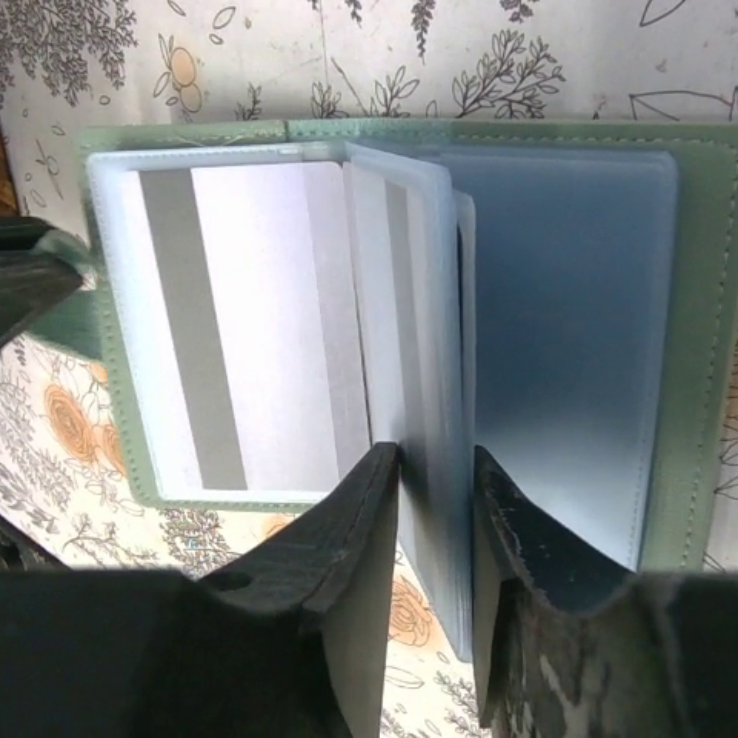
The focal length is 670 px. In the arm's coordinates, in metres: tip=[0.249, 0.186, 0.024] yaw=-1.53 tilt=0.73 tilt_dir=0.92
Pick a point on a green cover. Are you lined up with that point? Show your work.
Green cover: at (714, 149)
Going straight down, the gripper lands at: (478, 421)
Offset right in the image ~ 0.046 m
Offset up in the image ~ 0.067 m
Image right, in the arm's axes = (cos(yaw), sin(yaw)) = (cos(-1.53), sin(-1.53)) = (0.041, -0.999)
Image up, in the arm's axes = (-sin(yaw), cos(yaw)) = (0.999, 0.041)
Move = offset right * image right + offset up * image up = 0.046 * (0.041, -0.999) + 0.067 * (0.999, 0.041) = (0.069, -0.043) m
Goal = tip + move = (0.249, 0.186) + (0.069, -0.043) = (0.318, 0.143) m
Distance to move = sqrt(0.069**2 + (-0.043)**2) = 0.081 m
Lined up (within 0.02 m)? 0.081 >= 0.02, so no
